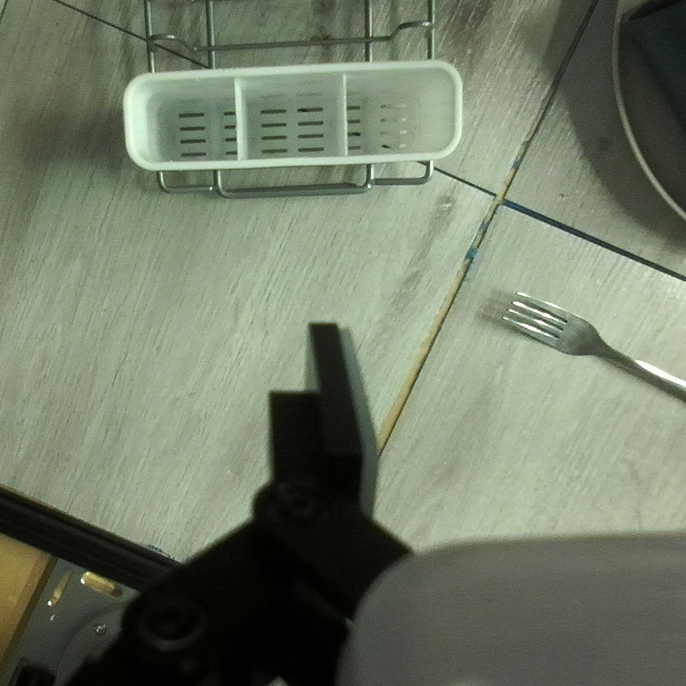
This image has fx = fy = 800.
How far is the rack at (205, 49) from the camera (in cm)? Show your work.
Physical span ≈ 16.7 cm
Edges: (144, 14), (435, 14)
Apparent span = 435 − 144 = 291 px
Depth = focal length × physical span / apparent span = 800 × 16.7 / 291 = 45.9 cm
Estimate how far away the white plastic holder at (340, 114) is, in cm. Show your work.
Physical span ≈ 15.9 cm
Edges: (125, 123), (461, 108)
Apparent span = √((461 − 125)² + (123 − 108)²) = 336 px
Depth = focal length × physical span / apparent span = 800 × 15.9 / 336 = 37.9 cm
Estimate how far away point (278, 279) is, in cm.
49.6
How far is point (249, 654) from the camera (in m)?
0.102
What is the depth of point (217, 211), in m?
0.489
